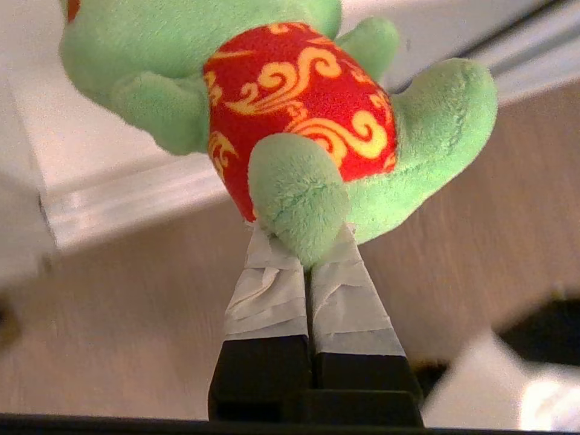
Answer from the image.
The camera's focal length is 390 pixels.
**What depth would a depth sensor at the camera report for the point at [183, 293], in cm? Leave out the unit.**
78.3

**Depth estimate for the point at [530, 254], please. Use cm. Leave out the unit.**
115.6

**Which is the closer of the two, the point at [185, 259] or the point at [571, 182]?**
point at [185, 259]

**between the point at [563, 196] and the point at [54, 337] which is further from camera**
point at [563, 196]

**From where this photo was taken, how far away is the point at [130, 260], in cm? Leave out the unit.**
75.8

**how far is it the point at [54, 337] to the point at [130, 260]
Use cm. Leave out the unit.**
19.6

